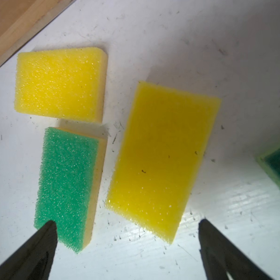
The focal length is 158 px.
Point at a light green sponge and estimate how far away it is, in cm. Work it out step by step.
Position in the image: (69, 184)
Opposite edges: (38, 182), (99, 191)
Span in the image = √((99 − 38)² + (191 − 182)²) = 62 px
Physical span ≈ 7.2 cm
Distance from the camera = focal length × physical span / span in the image = 158 × 7.2 / 62 = 18.3 cm
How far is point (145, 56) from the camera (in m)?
0.15
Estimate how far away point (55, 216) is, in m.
0.18
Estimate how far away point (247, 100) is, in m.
0.13
